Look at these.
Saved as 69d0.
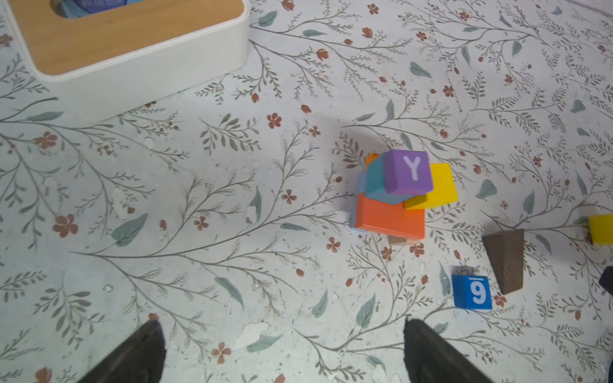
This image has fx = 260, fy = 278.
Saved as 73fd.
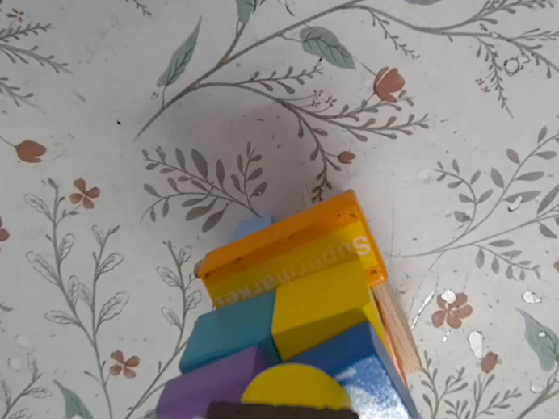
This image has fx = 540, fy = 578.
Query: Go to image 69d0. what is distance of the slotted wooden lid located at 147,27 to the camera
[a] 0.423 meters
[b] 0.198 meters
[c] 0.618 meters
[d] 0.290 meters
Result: b
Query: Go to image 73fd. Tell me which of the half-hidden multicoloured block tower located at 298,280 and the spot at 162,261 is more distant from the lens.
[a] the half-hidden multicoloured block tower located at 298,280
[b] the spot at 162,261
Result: b
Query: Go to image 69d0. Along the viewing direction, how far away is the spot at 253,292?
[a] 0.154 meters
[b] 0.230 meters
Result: b
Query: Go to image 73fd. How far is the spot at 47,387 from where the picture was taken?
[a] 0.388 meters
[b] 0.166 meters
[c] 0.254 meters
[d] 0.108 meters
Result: c
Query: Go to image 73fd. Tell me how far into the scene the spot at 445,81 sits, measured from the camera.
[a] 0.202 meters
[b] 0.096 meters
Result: a
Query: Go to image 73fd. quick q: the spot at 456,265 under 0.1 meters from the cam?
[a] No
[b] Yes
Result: a
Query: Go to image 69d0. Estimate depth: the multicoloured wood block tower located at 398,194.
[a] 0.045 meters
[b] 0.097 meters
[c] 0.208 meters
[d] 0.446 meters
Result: c
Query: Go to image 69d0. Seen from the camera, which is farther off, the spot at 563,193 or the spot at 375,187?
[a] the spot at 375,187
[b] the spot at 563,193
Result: b
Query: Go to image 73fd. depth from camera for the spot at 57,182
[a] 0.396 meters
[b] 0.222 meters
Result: b
